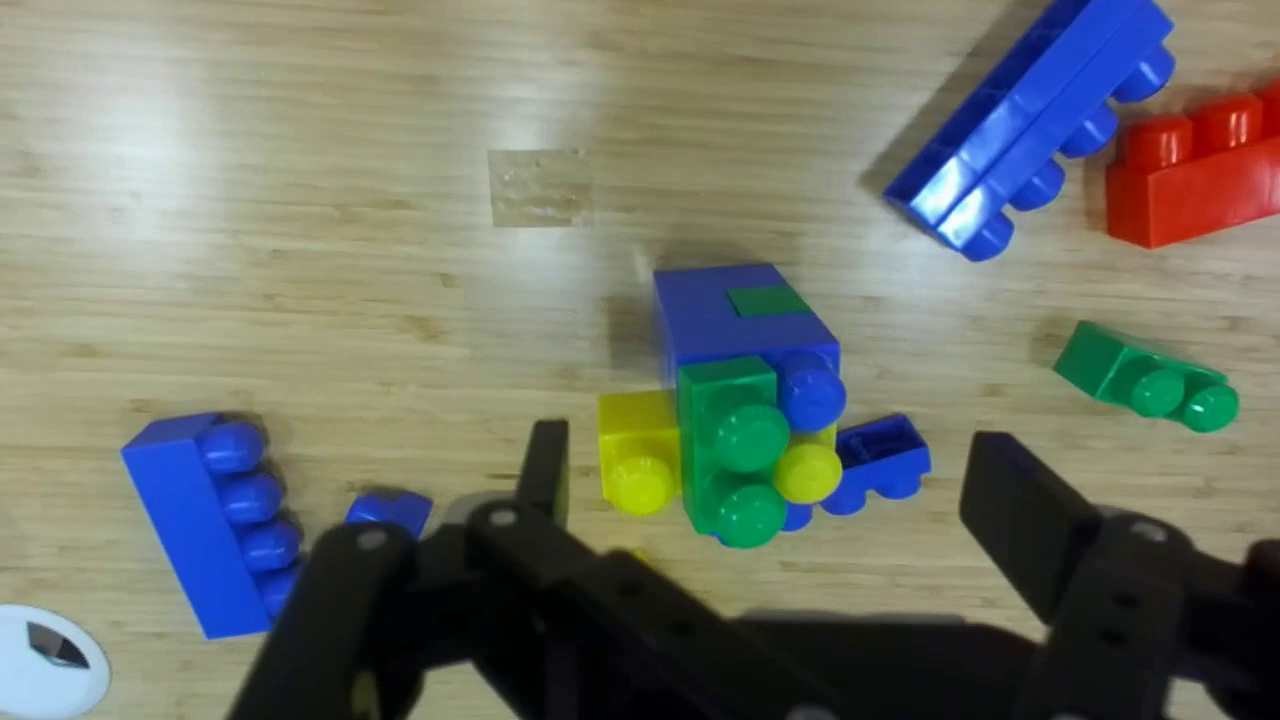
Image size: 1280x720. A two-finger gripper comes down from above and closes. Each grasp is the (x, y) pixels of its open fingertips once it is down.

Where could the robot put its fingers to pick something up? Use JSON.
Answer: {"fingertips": [[639, 434], [882, 426]]}

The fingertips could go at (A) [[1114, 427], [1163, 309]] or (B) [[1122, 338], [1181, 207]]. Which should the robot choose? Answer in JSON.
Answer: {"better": "A", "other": "finger_hits_object"}

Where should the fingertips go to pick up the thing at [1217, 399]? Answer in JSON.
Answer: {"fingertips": [[1118, 419], [1174, 332]]}

